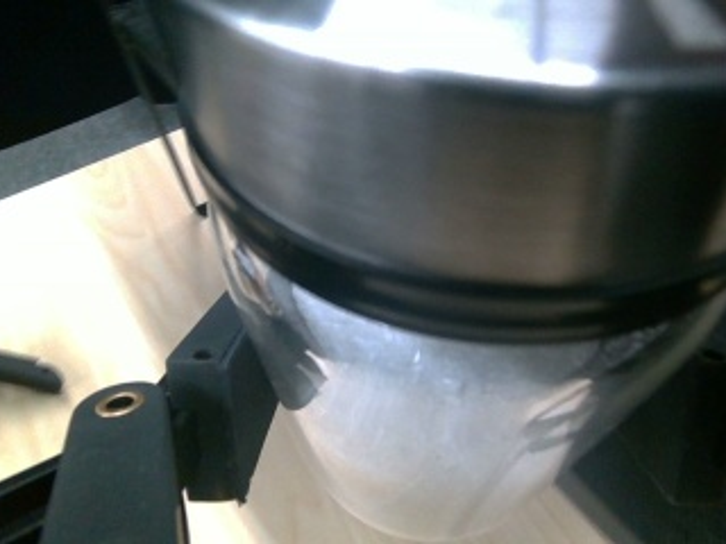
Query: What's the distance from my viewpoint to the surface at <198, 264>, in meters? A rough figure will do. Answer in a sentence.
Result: In camera coordinates, the surface at <198, 264> has a depth of 0.45 m.
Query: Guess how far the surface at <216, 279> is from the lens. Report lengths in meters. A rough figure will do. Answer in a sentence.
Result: The camera sees the surface at <216, 279> at a depth of 0.44 m.
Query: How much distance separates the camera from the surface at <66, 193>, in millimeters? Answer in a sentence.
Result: In camera coordinates, the surface at <66, 193> has a depth of 513 mm.
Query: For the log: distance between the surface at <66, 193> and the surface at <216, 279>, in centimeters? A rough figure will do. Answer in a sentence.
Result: The vector from the surface at <66, 193> to the surface at <216, 279> has a length of 21 cm.
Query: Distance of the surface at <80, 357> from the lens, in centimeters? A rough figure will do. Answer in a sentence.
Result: Measured from the camera, the surface at <80, 357> is 39 cm away.
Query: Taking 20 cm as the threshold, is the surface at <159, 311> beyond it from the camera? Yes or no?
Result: Yes.
